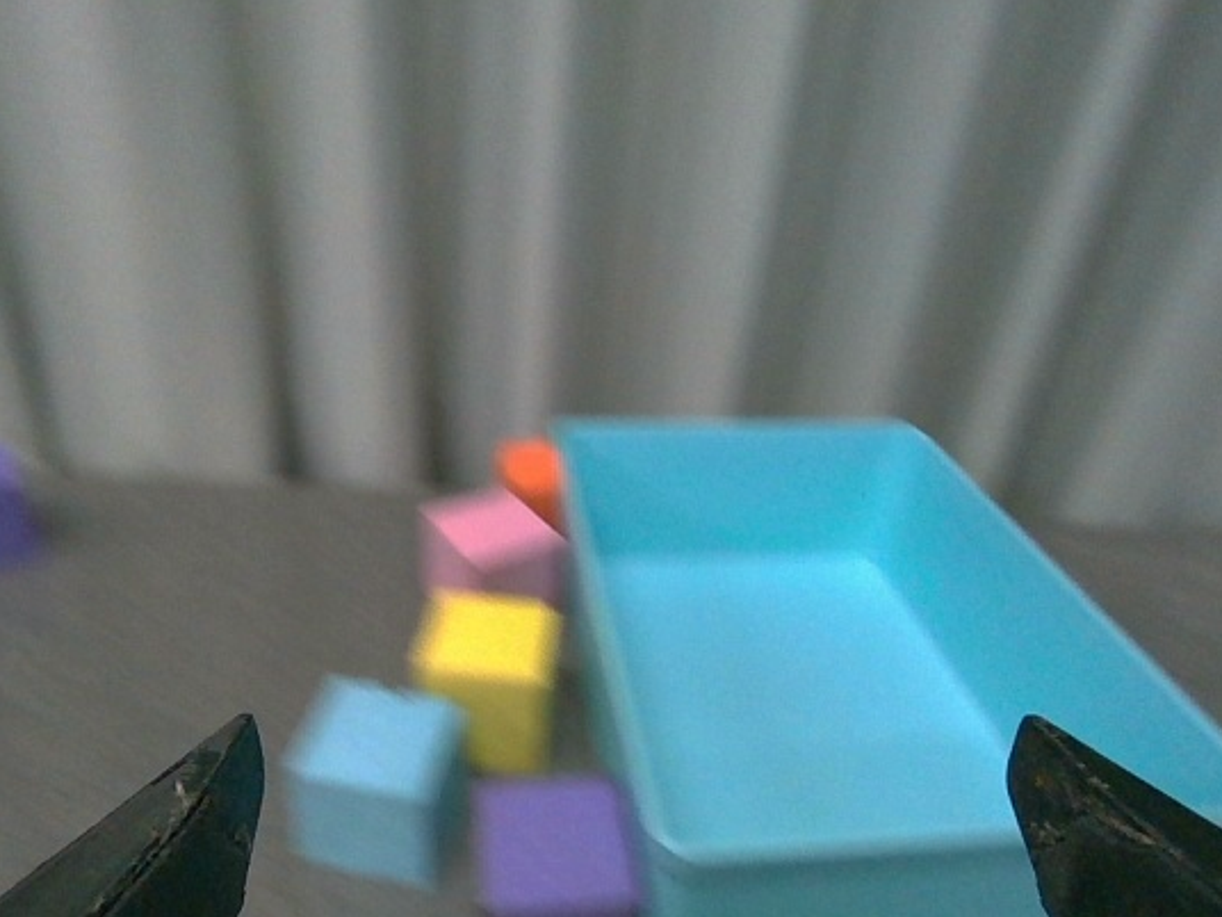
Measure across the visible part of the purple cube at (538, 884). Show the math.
Real size: about 5.8 cm
Edges: (479, 888), (636, 880)
Apparent size = sqrt((636 - 479)^2 + (888 - 880)^2) = 157 px
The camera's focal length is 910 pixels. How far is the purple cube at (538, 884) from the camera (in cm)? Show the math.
Distance = focal length * real size / apparent size = 910 * 5.8 / 157 = 33.6 cm
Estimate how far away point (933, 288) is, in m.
0.66
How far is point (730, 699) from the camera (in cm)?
49.0
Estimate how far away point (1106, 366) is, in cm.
66.2
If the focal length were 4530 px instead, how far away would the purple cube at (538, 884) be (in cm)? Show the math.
Distance = focal length * real size / apparent size = 4530 * 5.8 / 157 = 167.4 cm
